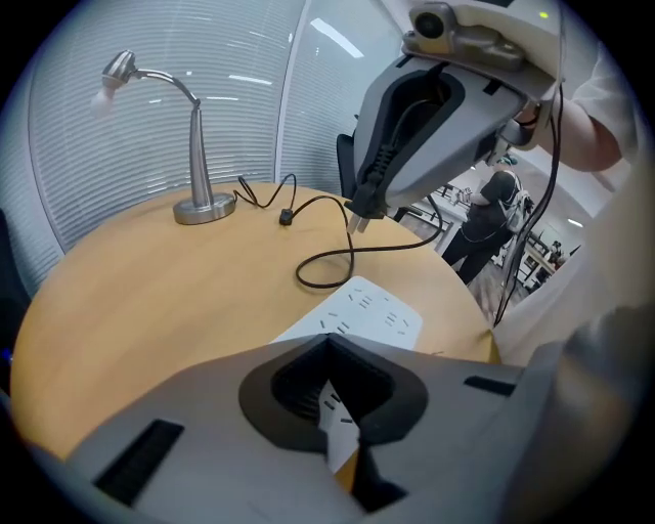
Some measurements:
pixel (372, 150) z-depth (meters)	0.079
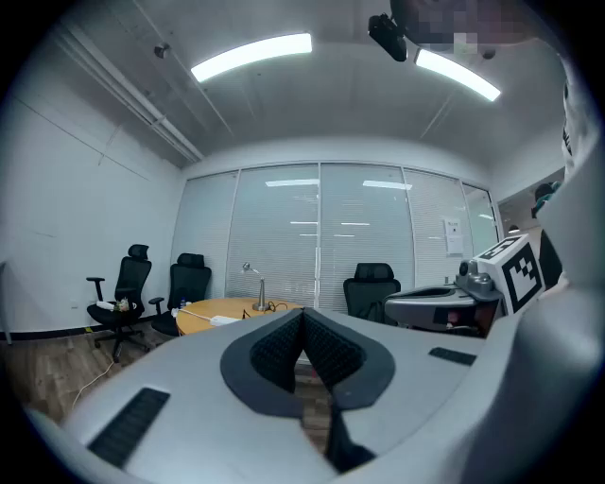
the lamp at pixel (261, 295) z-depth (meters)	1.093
